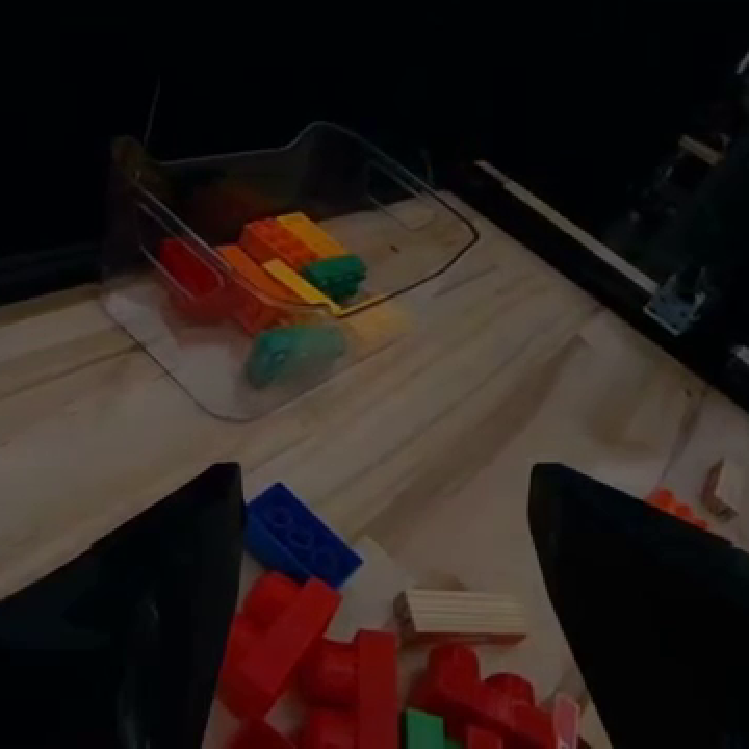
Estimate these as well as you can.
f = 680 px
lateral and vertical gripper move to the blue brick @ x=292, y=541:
left by 3 cm and down by 14 cm
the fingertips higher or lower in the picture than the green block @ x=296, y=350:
lower
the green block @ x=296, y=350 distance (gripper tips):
33 cm
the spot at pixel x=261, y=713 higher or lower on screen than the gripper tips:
lower
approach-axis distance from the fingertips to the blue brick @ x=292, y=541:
21 cm
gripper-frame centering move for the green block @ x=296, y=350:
left by 3 cm and down by 7 cm
